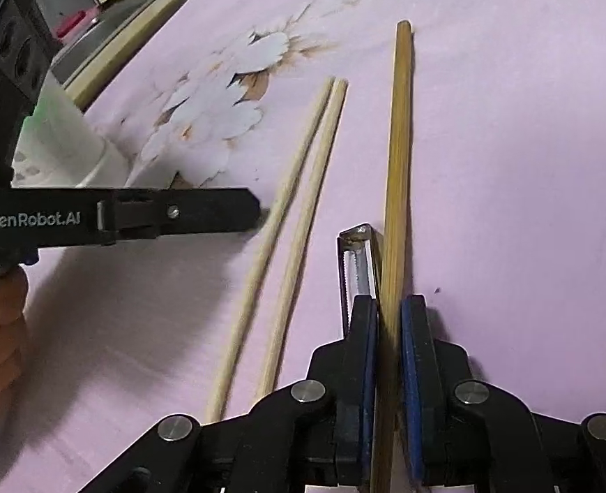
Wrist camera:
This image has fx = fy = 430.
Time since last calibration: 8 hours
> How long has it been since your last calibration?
8 hours
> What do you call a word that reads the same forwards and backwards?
A word that reads the same both ways is called a palindrome.
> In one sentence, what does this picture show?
It shows a black gripper around a brown stick above a pink floral cloth, with two paler sticks and another black device nearby.
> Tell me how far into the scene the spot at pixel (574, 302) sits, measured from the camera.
Approx. 104 mm.
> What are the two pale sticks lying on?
The two pale sticks are lying on the pink floral cloth.
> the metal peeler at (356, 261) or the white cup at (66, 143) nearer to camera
The metal peeler.
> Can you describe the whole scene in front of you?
A pink surface with a white and brown floral print holds two pale wooden sticks, and a thicker brown stick lies between the black jaws of my gripper. A metal object like a peeler is partly hidden behind the jaws. On the left there is another black gripper arm, a whitish container and part of a person's hand.
